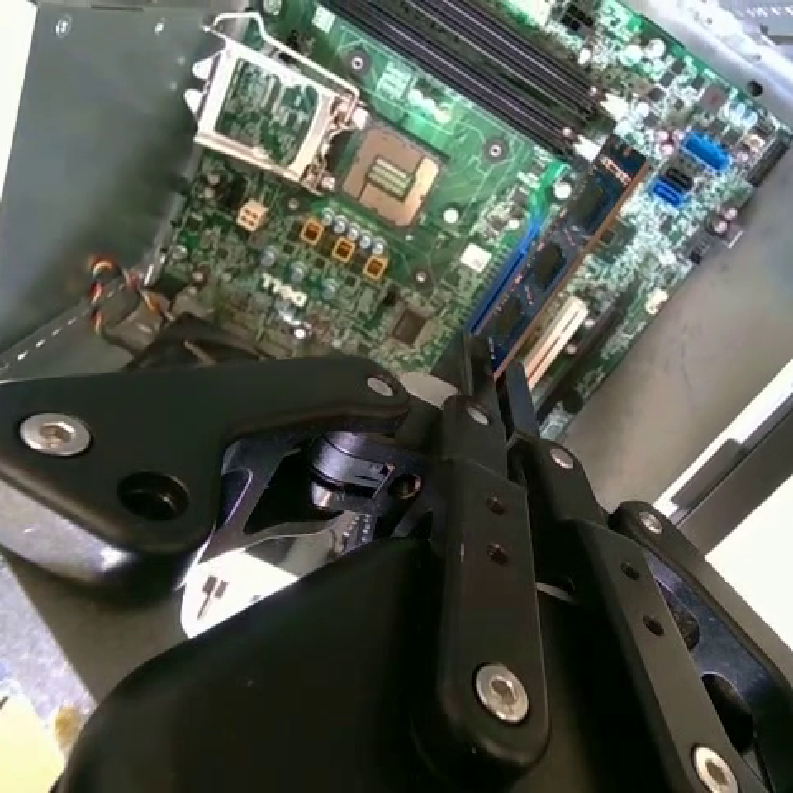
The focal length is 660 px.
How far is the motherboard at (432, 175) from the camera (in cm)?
31.4
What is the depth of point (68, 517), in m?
0.06
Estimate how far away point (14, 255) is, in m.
0.22
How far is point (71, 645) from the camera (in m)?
0.06
